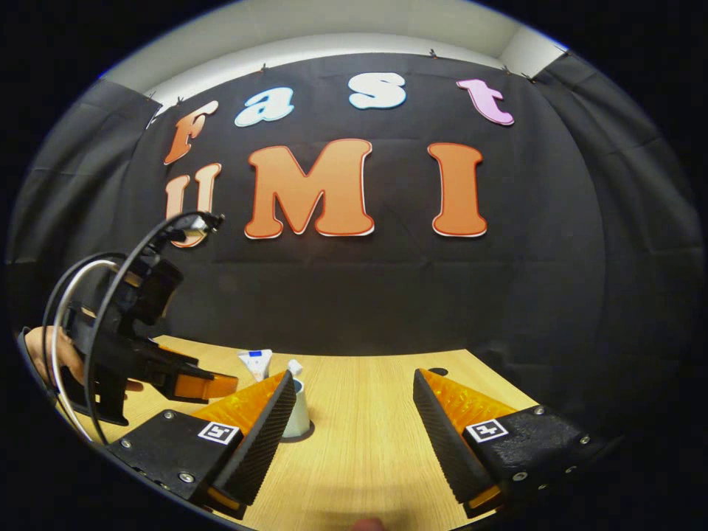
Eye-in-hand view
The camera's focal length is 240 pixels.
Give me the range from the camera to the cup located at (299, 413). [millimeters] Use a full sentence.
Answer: The camera depth at the cup located at (299, 413) is 262 mm.
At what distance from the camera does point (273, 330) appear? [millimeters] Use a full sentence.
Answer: Seen from the camera, point (273, 330) lies at a depth of 609 mm.
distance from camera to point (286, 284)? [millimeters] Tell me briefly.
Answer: From the lens, point (286, 284) is about 599 mm away.
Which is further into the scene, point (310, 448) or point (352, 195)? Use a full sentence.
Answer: Of the two, point (310, 448) and point (352, 195), the farther is point (352, 195).
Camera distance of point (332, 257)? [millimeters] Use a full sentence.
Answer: From where the picture was taken, point (332, 257) is about 580 mm away.
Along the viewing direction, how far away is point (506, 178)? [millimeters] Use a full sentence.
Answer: In this image, the depth of point (506, 178) is roughly 502 mm.
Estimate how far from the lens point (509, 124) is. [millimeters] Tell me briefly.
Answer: Point (509, 124) is at a depth of 483 mm.
